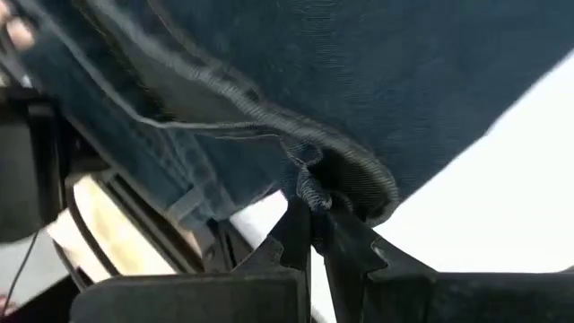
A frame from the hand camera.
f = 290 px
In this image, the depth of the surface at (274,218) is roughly 27 centimetres.
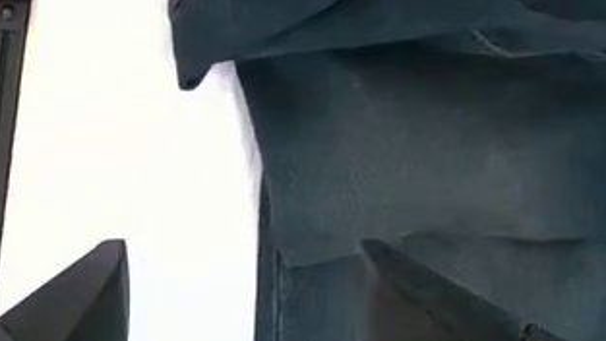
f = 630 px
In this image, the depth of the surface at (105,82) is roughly 32 centimetres.
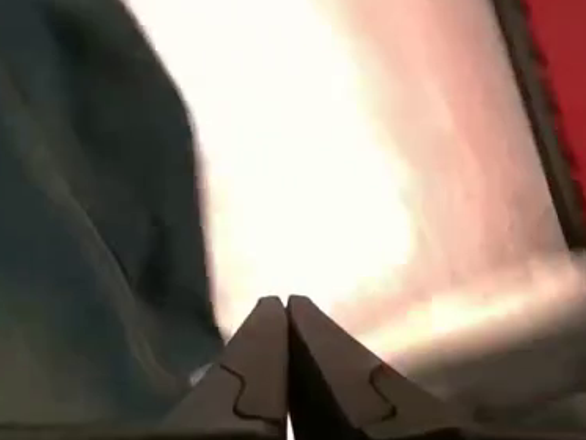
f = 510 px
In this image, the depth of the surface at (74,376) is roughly 25 centimetres.
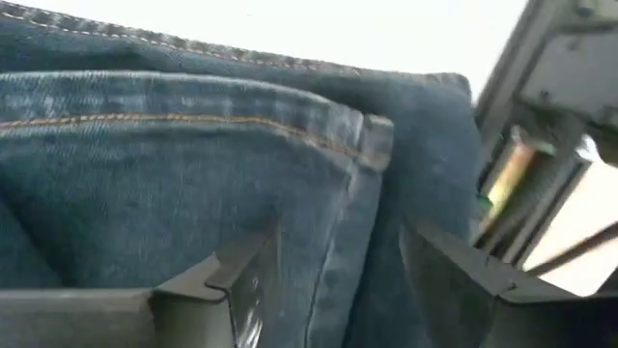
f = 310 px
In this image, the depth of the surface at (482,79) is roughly 14 centimetres.
